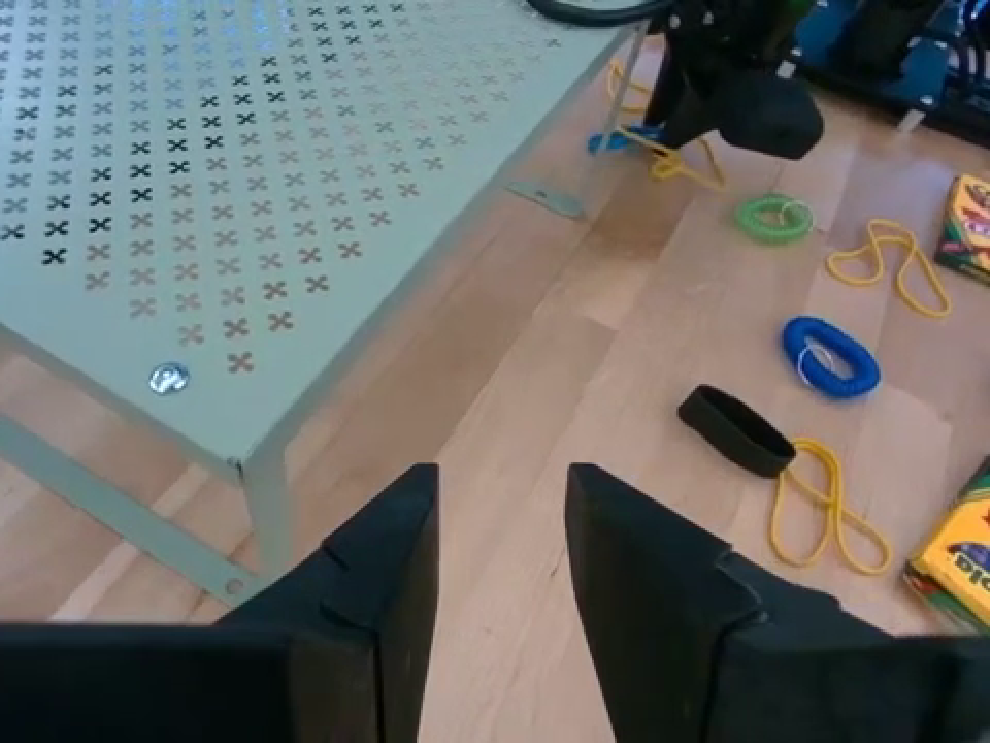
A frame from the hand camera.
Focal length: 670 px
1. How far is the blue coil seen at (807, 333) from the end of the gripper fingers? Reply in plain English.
The gap between the jaw tips and the blue coil seen at (807, 333) is about 35.9 cm.
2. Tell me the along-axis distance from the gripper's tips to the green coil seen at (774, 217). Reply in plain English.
Projected onto the approach axis, the distance from the fingertips to the green coil seen at (774, 217) comes to 37.4 cm.
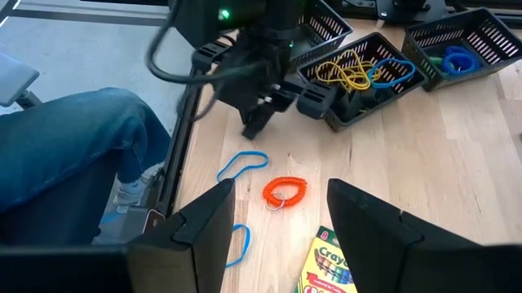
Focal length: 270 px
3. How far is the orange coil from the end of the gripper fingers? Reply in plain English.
The gap between the jaw tips and the orange coil is about 25.2 cm.
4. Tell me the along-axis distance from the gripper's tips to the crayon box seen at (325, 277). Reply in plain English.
Projected onto the approach axis, the distance from the fingertips to the crayon box comes to 13.3 cm.
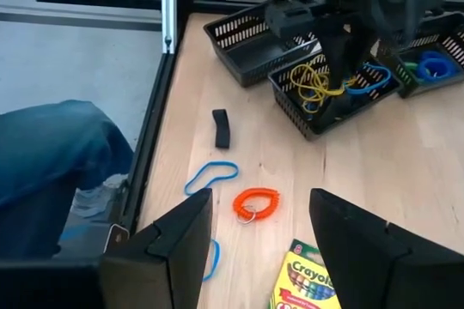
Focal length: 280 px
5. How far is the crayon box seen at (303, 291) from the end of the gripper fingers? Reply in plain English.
The gap between the jaw tips and the crayon box is about 24.2 cm.
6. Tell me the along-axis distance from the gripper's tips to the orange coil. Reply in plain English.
Projected onto the approach axis, the distance from the fingertips to the orange coil comes to 22.3 cm.
